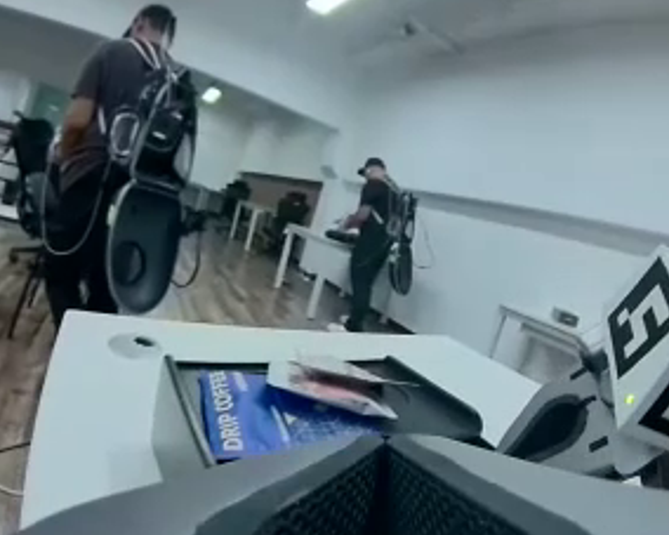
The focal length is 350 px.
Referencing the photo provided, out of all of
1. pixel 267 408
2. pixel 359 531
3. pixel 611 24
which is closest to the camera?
pixel 359 531

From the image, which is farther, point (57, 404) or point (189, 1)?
point (189, 1)

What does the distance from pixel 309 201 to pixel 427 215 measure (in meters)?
2.121

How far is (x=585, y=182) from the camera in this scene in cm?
207.6

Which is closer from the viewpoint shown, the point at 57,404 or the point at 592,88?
the point at 57,404

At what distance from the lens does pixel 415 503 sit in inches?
3.25

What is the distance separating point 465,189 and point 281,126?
3.386 metres

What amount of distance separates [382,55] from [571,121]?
2.656 m

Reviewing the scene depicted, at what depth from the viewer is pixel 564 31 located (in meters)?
2.214

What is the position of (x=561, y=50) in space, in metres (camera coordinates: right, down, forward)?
(1.786, -1.763, 2.236)

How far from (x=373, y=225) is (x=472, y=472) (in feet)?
10.143

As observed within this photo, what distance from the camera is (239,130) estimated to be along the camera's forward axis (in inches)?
208.75

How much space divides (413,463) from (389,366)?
0.306m

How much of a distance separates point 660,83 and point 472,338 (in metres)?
2.379

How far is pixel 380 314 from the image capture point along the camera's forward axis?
3632 millimetres

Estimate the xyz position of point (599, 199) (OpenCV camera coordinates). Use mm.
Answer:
(1773, -463, 1985)

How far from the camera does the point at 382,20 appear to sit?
333.9 centimetres

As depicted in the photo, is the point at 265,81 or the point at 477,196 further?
the point at 265,81

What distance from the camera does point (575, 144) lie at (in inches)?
84.41

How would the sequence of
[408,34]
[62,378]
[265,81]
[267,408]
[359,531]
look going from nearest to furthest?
[359,531]
[267,408]
[62,378]
[408,34]
[265,81]

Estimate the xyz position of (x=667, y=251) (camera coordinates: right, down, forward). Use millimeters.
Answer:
(173, -8, 140)

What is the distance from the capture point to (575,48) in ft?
7.007

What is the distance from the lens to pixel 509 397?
1.842 feet
